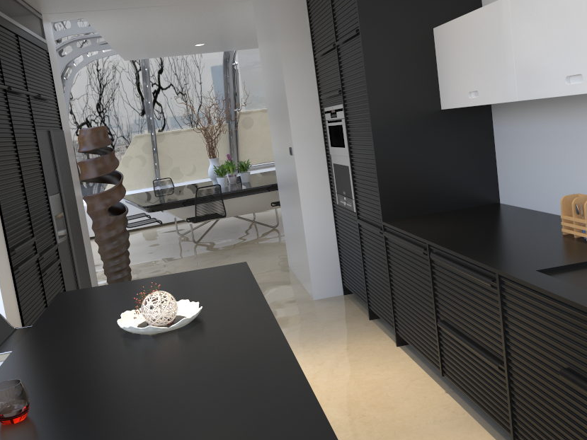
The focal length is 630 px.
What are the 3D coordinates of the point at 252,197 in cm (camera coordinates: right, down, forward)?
(-60, -33, 908)

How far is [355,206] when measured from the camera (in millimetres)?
4710

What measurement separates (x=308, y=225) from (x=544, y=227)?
8.11 feet

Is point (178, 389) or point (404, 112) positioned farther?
point (404, 112)

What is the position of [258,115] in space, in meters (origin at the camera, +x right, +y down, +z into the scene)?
(-0.70, -2.06, 12.34)

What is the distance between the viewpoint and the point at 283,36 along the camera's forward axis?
5.24m

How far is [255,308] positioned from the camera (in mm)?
2532

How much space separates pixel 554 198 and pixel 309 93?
7.83 ft

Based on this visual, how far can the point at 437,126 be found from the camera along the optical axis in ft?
13.4

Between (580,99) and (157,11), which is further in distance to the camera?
(157,11)

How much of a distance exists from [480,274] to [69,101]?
938 centimetres

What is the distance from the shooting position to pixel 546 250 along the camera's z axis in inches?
112

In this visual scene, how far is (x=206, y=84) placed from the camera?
1175cm

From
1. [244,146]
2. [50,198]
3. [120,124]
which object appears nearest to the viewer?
[50,198]

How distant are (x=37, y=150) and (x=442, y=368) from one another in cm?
352

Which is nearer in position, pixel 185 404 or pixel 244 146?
pixel 185 404

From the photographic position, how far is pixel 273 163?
41.9 ft

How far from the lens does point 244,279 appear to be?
120 inches

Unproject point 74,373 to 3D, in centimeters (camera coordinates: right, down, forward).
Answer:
(-72, 51, 205)

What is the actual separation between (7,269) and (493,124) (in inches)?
127

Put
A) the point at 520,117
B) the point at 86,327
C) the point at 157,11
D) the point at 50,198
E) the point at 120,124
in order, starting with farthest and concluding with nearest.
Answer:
1. the point at 120,124
2. the point at 157,11
3. the point at 50,198
4. the point at 520,117
5. the point at 86,327

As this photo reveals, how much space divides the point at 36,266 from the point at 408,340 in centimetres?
266

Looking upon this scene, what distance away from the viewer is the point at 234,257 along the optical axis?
792 centimetres
